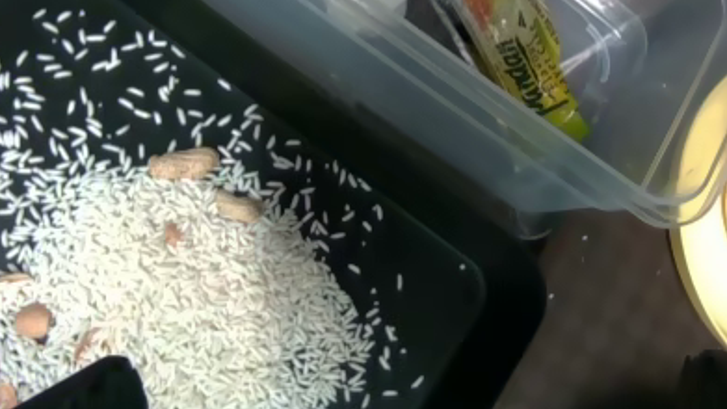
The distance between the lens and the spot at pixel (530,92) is 27.4 cm.
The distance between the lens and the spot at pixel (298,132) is 26.7 cm.
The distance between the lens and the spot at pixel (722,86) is 21.6 cm.
